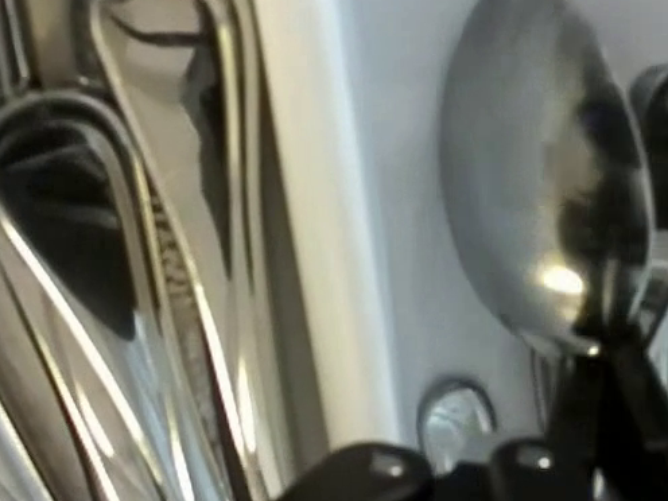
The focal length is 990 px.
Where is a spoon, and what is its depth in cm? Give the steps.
Pixel: (543, 167)
Edge pixels: (442, 183), (640, 143)
Apparent size = sqrt((640 - 442)**2 + (183 - 143)**2) = 202 px
Real size ~ 3.2 cm
Depth = focal length * real size / apparent size = 990 * 3.2 / 202 = 15.7 cm
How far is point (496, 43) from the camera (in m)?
0.15
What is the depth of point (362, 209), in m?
0.15
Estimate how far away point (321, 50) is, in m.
0.13
